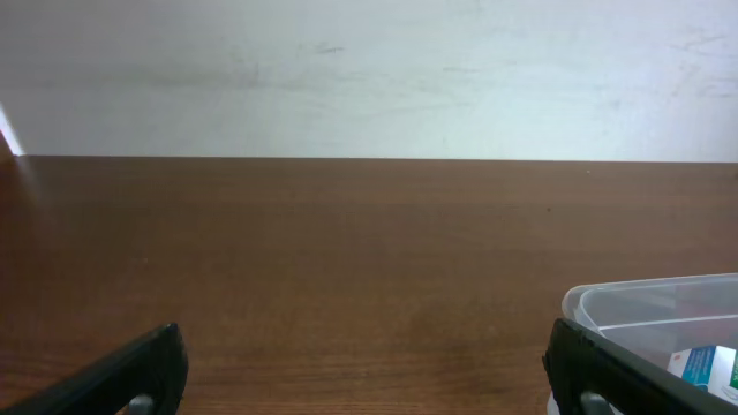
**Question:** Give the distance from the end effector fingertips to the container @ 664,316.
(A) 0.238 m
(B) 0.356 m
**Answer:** (A)

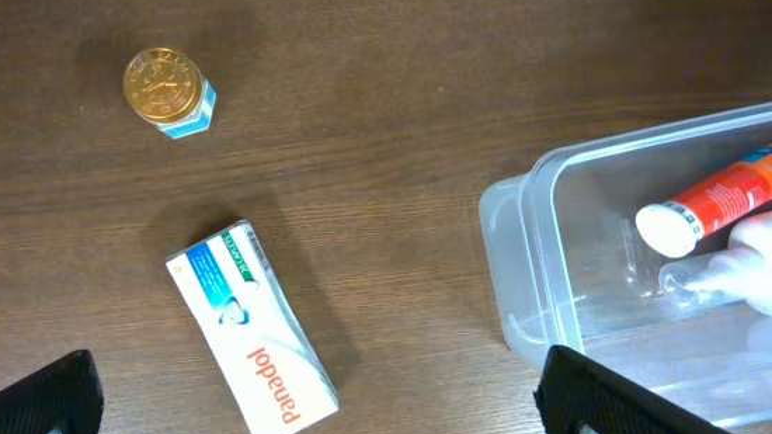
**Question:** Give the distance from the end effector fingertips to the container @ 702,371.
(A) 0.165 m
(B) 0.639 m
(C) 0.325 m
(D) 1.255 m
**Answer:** (C)

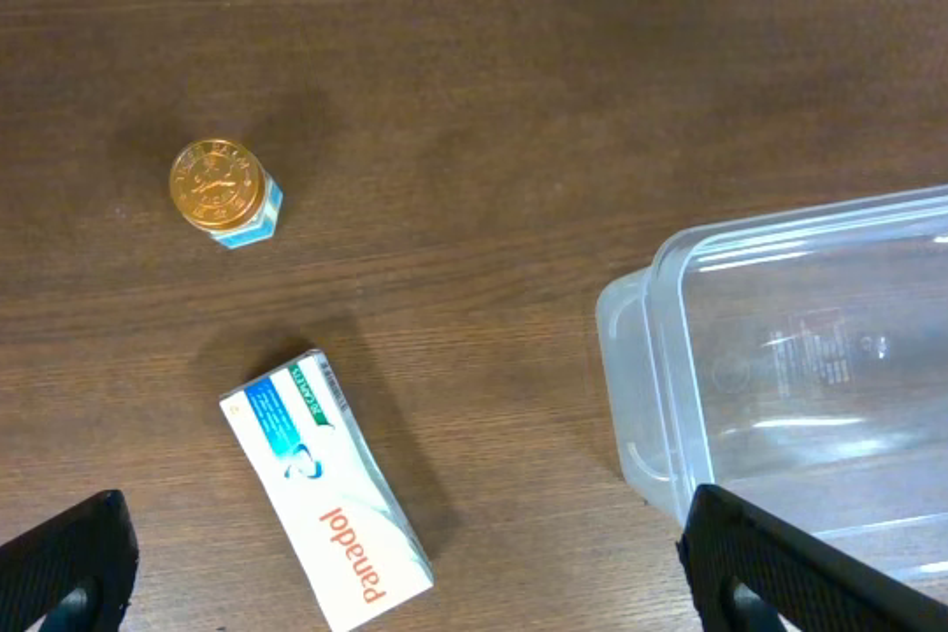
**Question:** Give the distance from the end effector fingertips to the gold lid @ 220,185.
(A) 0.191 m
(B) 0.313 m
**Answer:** (A)

